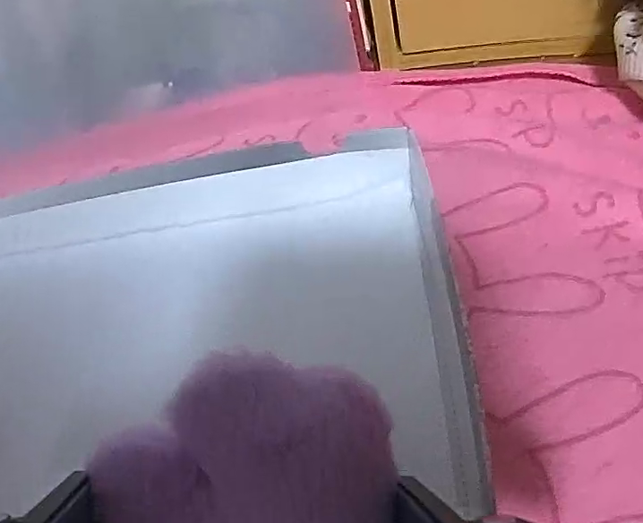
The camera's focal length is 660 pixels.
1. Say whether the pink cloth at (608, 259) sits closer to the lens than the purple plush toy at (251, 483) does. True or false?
False
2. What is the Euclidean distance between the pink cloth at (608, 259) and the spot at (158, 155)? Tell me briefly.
Around 22.8 centimeters, point to point.
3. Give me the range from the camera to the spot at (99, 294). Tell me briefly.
It's roughly 26.5 centimeters from the lens.
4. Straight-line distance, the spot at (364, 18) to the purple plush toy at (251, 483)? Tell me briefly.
Looks like 31.3 centimeters.
